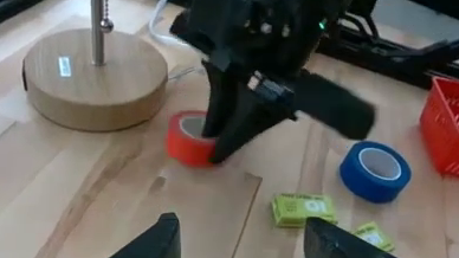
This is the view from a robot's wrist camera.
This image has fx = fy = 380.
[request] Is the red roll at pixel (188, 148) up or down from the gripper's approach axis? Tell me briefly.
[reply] Shift down.
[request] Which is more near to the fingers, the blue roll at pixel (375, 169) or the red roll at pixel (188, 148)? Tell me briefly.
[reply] Closest is the red roll.
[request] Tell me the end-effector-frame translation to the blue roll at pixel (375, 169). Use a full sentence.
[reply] Move 15.0 cm to the right, 7.5 cm down and 25.1 cm forward.
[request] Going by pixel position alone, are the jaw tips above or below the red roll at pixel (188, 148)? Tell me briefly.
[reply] In the frame, the jaw tips are below the red roll at pixel (188, 148).
